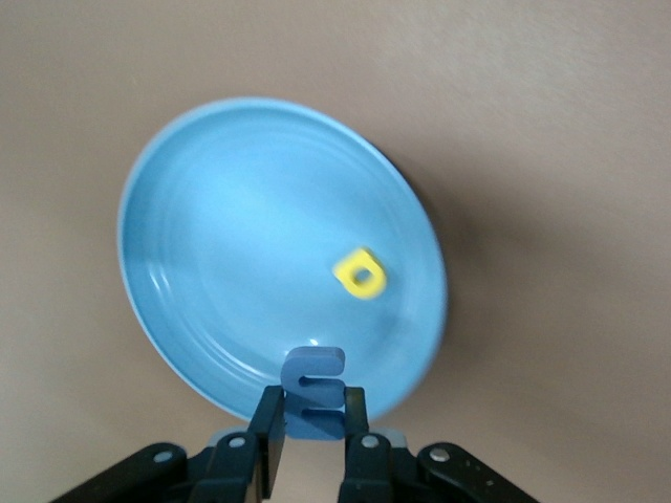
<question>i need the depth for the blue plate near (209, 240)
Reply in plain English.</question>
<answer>Looks like 9.8 inches.</answer>
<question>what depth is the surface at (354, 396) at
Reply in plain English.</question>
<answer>Estimated at 5.9 inches.</answer>
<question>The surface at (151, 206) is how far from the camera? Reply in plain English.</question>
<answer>Maybe 9.5 inches.</answer>
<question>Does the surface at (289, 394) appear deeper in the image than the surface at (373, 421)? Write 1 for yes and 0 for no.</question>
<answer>0</answer>
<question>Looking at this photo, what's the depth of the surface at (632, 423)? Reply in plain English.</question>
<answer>Roughly 8.8 inches from the viewpoint.</answer>
